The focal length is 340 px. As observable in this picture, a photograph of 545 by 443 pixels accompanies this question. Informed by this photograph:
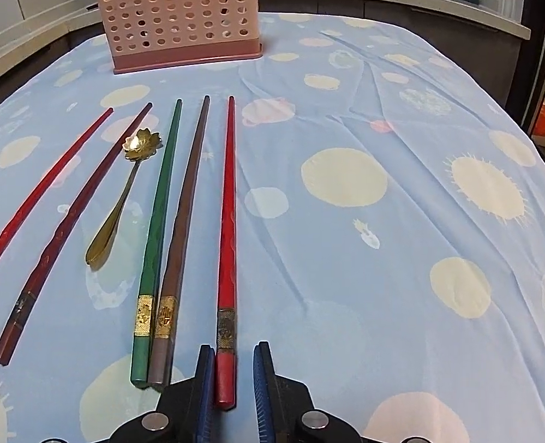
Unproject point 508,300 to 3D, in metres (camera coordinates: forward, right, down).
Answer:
(0.136, 0.120, 0.034)

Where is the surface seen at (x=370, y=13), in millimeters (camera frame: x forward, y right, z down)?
(737, 265, -549)

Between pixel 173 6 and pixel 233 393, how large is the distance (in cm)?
37.9

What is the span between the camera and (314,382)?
113mm

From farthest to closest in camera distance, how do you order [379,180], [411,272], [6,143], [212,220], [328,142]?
[6,143], [328,142], [379,180], [212,220], [411,272]

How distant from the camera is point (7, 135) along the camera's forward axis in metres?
0.283

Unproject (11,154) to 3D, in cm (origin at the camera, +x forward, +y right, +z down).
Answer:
(24.9, -24.3, -7.6)

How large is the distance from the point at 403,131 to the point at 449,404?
0.640 ft

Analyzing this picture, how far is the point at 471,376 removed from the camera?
111 millimetres

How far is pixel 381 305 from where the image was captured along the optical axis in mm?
136

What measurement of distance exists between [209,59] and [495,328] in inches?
14.60

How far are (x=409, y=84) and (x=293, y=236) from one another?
9.92 inches

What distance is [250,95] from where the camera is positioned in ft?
0.914

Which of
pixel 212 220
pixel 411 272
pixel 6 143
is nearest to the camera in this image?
pixel 411 272

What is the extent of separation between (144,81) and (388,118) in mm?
252

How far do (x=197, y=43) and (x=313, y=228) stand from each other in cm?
29.4

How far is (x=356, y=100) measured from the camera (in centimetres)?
27.4

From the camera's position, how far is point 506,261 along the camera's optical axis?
6.06 inches

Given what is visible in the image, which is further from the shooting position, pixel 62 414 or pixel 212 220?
pixel 212 220

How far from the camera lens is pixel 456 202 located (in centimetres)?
18.5

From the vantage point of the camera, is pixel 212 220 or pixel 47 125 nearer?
pixel 212 220

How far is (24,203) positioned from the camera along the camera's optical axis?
0.193 metres

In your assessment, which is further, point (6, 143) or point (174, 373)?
point (6, 143)
